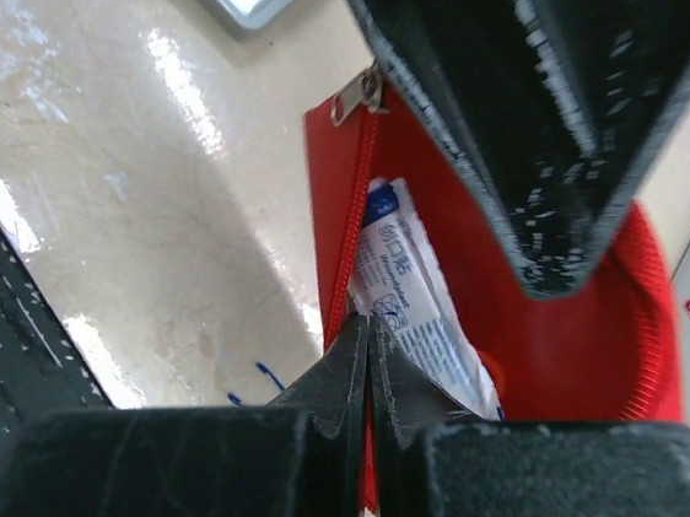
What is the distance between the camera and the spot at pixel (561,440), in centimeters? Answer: 3.1 cm
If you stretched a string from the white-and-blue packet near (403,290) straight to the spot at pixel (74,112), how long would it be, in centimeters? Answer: 27.5 cm
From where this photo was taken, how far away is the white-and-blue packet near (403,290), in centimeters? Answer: 13.7 cm
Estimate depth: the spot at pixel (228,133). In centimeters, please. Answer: 34.2 cm
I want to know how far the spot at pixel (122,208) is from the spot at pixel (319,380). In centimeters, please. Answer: 27.0 cm
